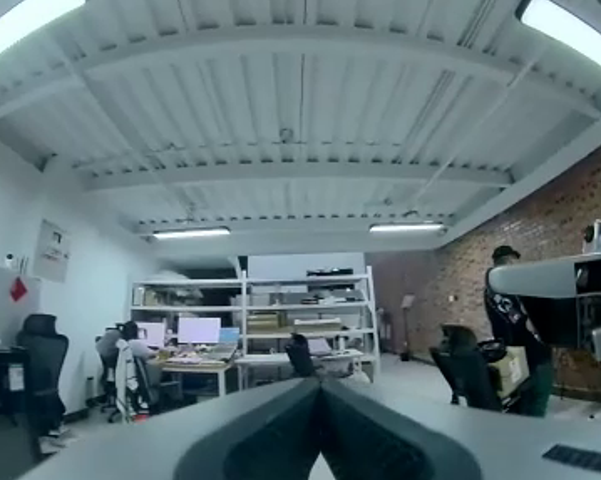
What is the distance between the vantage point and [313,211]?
579.8cm

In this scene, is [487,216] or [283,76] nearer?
[283,76]

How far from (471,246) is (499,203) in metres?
1.372

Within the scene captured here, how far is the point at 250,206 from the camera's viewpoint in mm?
5493

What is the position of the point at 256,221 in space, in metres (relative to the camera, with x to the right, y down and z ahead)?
(-1.046, -0.445, 6.100)

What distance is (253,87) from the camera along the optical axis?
103.78 inches

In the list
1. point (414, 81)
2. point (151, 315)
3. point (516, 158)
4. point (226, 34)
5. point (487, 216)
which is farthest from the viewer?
point (151, 315)

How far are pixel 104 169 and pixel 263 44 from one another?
3.751 meters

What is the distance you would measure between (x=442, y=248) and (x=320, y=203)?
12.414 feet

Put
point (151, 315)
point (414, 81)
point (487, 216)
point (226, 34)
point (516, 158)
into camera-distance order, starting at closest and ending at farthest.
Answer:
point (226, 34), point (414, 81), point (516, 158), point (487, 216), point (151, 315)

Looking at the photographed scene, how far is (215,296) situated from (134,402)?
4.665 m

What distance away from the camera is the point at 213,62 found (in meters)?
2.287

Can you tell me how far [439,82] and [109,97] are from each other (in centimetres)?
384.3

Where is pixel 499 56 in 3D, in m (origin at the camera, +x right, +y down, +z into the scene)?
(1.982, -1.941, 1.837)

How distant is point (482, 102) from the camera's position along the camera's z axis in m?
2.509

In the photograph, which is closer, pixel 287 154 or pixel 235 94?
pixel 235 94

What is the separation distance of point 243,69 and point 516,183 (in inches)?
183.88

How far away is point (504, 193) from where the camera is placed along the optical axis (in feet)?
12.941

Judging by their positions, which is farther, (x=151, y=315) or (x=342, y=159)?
(x=151, y=315)

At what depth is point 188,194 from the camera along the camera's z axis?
16.088ft

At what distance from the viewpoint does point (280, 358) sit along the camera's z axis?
4657 millimetres

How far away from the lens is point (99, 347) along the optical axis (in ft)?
8.853

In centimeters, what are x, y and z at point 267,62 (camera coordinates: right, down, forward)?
(-36.8, -180.9, 232.3)
